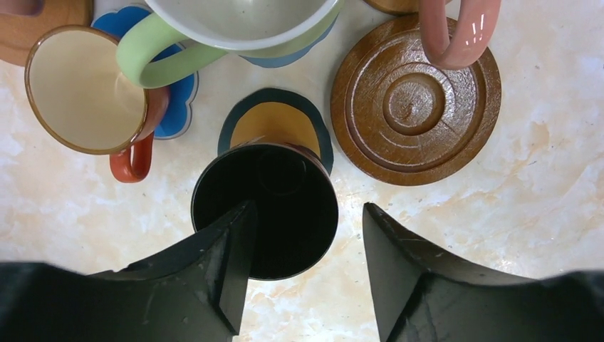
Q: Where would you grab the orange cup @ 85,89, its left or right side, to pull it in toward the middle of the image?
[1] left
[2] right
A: 2
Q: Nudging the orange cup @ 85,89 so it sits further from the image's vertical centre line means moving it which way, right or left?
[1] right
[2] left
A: 2
